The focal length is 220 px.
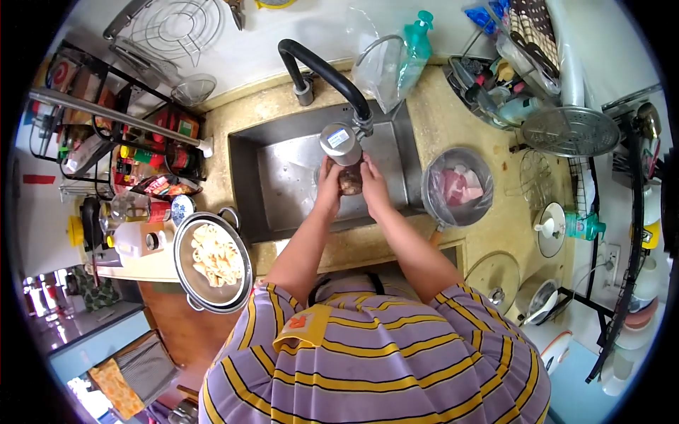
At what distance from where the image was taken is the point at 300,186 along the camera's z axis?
829mm

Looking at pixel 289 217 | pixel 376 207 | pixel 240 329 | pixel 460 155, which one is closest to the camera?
pixel 240 329

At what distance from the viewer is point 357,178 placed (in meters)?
0.52

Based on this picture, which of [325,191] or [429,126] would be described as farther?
[429,126]

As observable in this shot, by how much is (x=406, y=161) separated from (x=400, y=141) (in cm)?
8.5

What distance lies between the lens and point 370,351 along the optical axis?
0.20m

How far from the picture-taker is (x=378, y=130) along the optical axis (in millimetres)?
806

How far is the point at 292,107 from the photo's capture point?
1.932 feet

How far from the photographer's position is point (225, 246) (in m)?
0.56

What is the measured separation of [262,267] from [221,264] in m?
0.12

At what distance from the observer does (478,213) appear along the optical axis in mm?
533

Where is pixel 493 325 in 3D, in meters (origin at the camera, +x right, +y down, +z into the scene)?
(0.203, 0.170, 0.213)

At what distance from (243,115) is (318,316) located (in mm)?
607

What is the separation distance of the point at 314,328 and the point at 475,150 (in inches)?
25.21

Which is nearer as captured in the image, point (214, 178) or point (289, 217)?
point (214, 178)

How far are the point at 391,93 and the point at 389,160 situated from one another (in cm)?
38.7

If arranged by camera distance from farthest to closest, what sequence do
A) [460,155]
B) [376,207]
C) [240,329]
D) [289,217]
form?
[289,217] → [460,155] → [376,207] → [240,329]

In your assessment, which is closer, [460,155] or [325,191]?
[325,191]

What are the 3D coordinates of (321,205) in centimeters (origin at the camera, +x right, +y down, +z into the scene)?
(-5.4, 0.7, 48.5)

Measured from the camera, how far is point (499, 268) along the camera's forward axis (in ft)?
1.89

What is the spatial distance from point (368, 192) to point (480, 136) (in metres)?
0.43

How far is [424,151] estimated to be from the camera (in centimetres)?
57.4

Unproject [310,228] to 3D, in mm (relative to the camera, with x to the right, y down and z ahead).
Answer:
(-73, 54, 446)
